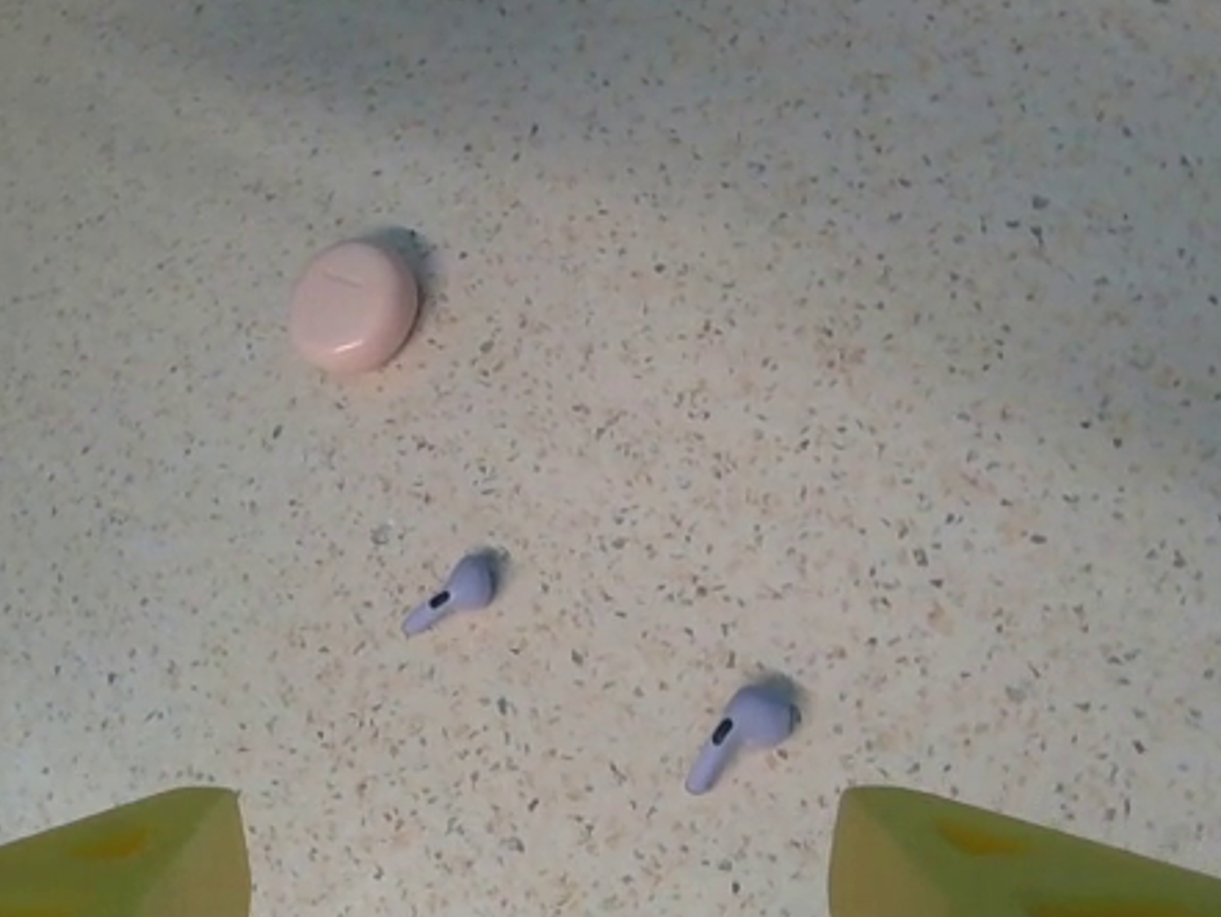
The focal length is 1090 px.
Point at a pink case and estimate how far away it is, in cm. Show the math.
Pixel: (357, 305)
Opposite edges: (354, 241), (354, 371)
Size in the image = 371 - 241 = 130 px
Real size ≈ 4.6 cm
Depth = focal length × real size / size in the image = 1090 × 4.6 / 130 = 38.6 cm
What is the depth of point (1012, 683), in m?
0.260
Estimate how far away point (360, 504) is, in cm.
36.2
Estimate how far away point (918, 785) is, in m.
0.262
